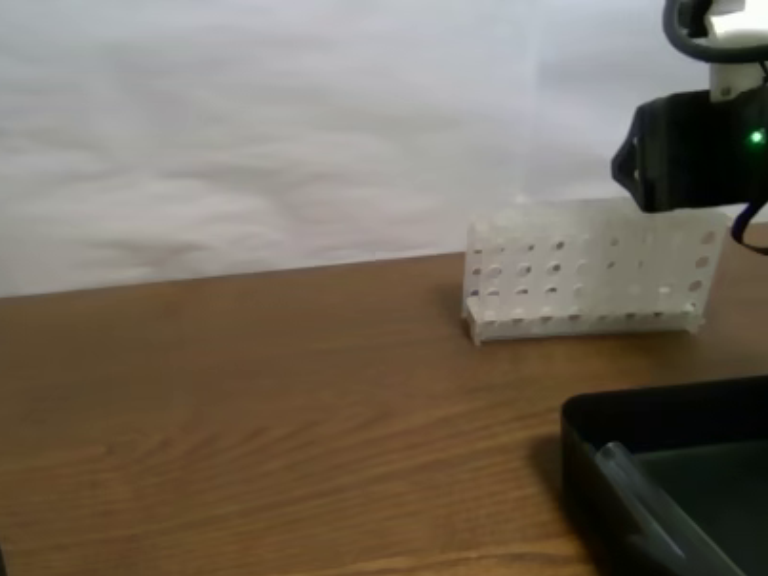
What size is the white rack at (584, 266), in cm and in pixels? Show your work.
Physical span ~ 18.8 cm
Edge pixels: (465, 277), (718, 259)
Apparent span = sqrt((718 - 465)**2 + (277 - 259)**2) = 254 px
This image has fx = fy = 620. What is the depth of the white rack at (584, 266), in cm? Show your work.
Distance = focal length * physical span / apparent span = 620 * 18.8 / 254 = 45.9 cm
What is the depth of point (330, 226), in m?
0.62
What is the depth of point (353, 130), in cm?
58.0
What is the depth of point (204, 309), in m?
0.57
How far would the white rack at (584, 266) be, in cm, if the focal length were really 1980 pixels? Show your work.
Distance = focal length * physical span / apparent span = 1980 * 18.8 / 254 = 146.6 cm
